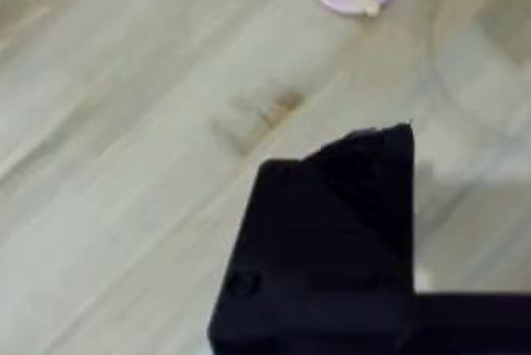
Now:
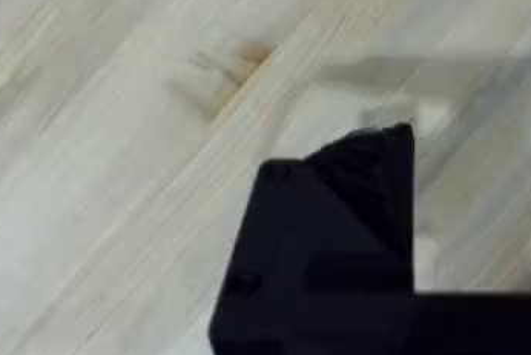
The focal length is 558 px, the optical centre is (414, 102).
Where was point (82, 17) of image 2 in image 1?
[145, 62]
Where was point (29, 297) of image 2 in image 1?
[57, 312]
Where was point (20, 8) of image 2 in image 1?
[95, 52]
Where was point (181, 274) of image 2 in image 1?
[199, 300]
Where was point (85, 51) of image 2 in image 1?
[143, 91]
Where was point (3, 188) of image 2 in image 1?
[52, 207]
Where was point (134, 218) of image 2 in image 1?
[163, 243]
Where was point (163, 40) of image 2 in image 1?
[211, 85]
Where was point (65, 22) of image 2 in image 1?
[130, 65]
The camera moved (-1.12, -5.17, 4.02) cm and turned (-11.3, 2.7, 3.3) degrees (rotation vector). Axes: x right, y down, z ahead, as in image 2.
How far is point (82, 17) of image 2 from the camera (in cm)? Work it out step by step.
Same point in image 1: (145, 62)
Lens distortion: small
Corrected for the turn = (145, 62) rotated by (11.3, -2.7, -3.3) degrees = (97, -37)
Disparity in y = -37 - 17 = -54 px
Pixels from centre = -37 - 102 = -139 px
Depth = (focal length × move down - pixels from centre × move ahead) / disparity = (558 × (-5.17) - (-139) × 4.02) / (-54) = (-2884.86 - (-558.78)) / (-54) = -2326.08 / (-54) = 43.1 cm
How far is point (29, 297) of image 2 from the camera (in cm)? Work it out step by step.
Same point in image 1: (57, 312)
Lens distortion: small
Corrected for the turn = (57, 312) rotated by (11.3, -2.7, -3.3) degrees = (50, 218)
Disparity in y = 218 - 297 = -79 px
Pixels from centre = 218 - 102 = 116 px
Depth = (focal length × move down - pixels from centre × move ahead) / disparity = (558 × (-5.17) - 116 × 4.02) / (-79) = (-2884.86 - 466.32) / (-79) = -3351.18 / (-79) = 42.4 cm
